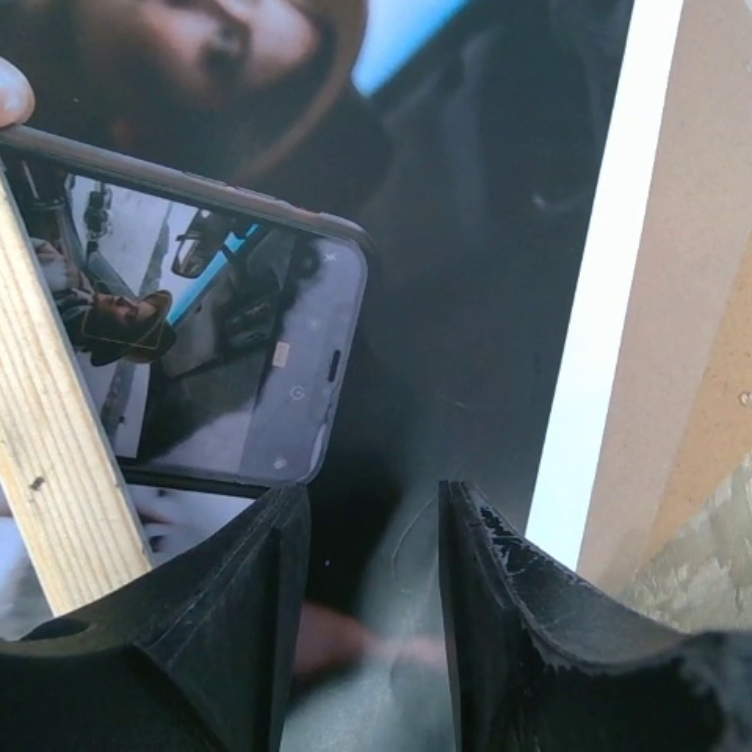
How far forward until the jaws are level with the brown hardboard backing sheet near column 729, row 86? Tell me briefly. Approximately 5.4 inches.
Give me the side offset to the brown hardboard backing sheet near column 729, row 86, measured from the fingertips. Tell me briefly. 4.4 inches right, roughly.
